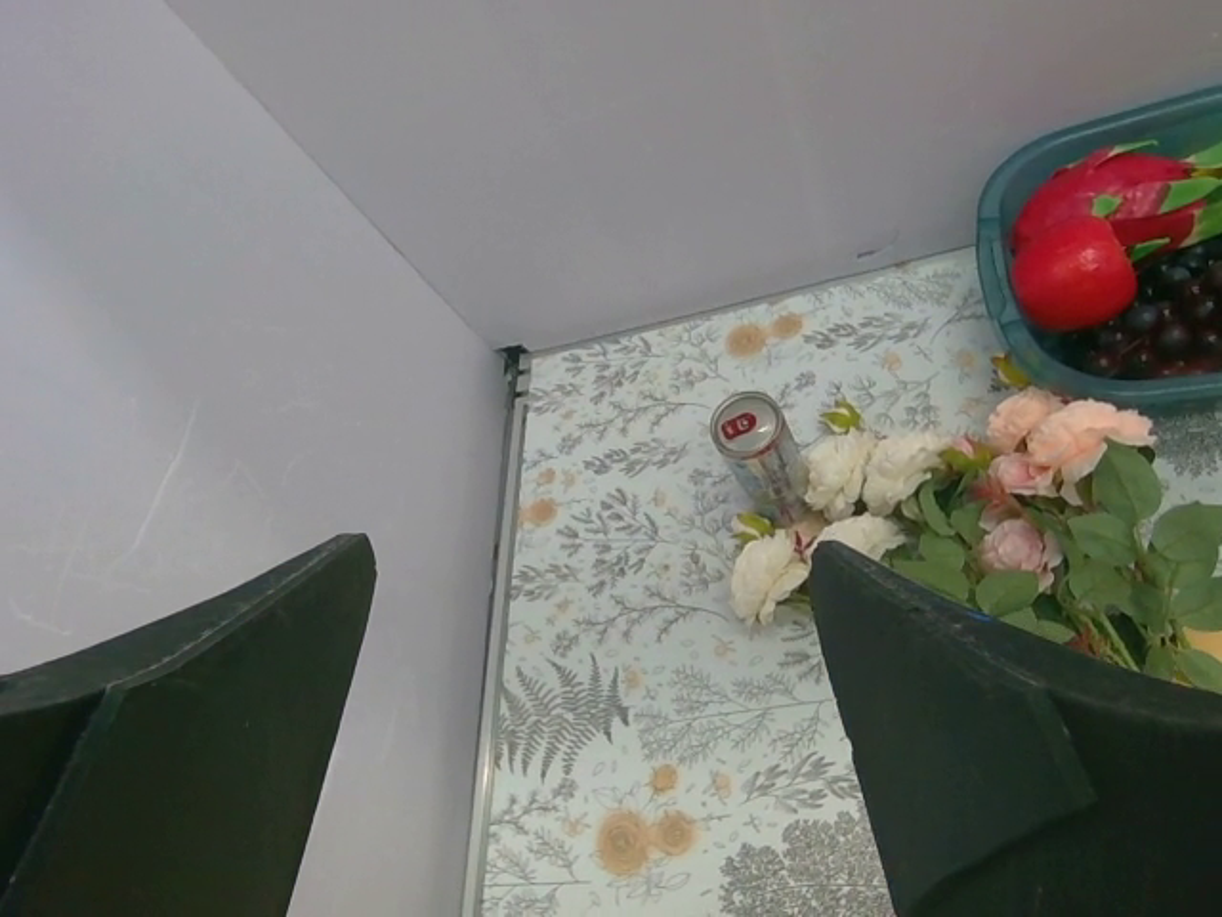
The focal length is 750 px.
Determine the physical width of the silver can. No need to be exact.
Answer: 0.05 meters.
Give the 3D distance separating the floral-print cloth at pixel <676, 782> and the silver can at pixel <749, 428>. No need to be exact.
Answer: 0.27 meters.
